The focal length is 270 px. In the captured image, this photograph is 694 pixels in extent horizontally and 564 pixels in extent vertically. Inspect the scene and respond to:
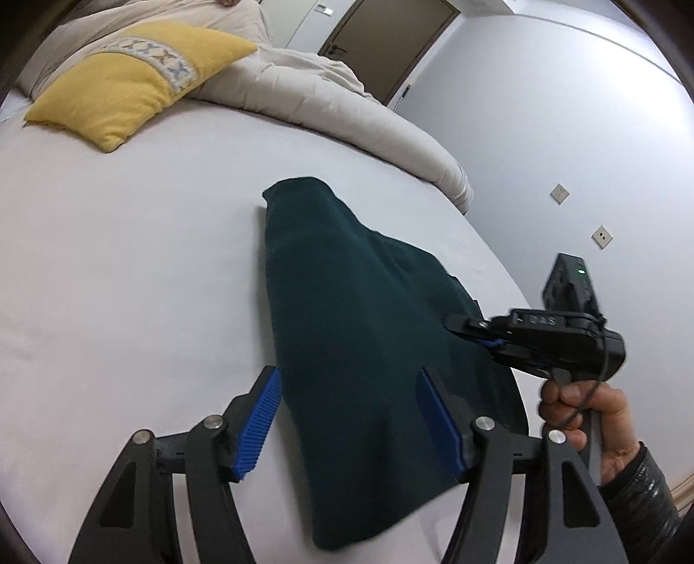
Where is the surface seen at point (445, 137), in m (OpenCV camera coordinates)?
(0.784, -1.272, 1.722)

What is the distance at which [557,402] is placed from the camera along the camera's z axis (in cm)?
16.0

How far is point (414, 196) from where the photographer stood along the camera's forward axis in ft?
2.00

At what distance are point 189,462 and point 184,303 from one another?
0.467ft

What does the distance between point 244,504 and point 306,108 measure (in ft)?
2.45

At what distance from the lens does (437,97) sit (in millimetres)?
1781

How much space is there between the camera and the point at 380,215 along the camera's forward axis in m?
0.43

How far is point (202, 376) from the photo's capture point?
14.7 centimetres

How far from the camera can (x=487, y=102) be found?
4.448 ft

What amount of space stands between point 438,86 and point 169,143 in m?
2.53

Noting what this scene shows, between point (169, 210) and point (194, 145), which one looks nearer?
point (169, 210)

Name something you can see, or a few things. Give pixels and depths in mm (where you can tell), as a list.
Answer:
- white bed sheet [130,269]: 157 mm
- dark green knitted garment [360,313]
- beige duvet [347,109]: 576 mm
- yellow pillow [126,83]

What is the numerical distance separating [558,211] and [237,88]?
4.868 feet

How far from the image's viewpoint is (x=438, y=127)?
178.8cm

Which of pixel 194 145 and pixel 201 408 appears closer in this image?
pixel 201 408

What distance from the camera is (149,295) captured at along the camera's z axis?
156 millimetres

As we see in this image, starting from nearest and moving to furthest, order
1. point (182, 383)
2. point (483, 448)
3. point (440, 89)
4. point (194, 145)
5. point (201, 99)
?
point (483, 448)
point (182, 383)
point (194, 145)
point (201, 99)
point (440, 89)

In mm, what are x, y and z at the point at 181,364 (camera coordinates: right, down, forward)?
(-105, 42, 144)
